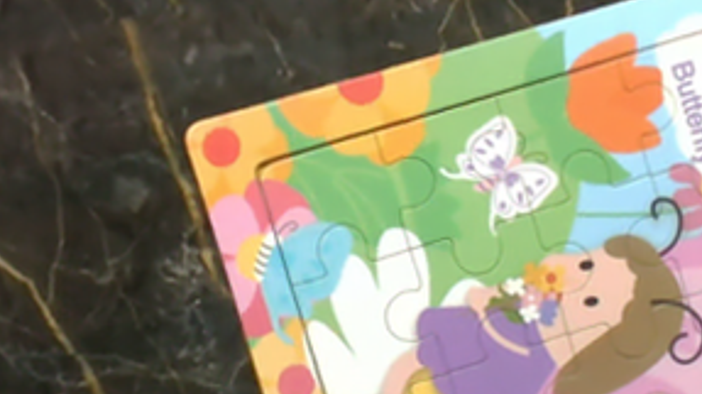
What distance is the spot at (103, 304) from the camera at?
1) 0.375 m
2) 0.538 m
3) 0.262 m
3

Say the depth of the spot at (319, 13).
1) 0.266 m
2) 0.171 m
1

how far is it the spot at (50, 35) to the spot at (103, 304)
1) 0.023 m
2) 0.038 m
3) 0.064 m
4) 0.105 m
3

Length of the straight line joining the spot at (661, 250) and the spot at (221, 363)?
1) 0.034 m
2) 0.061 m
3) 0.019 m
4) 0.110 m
4

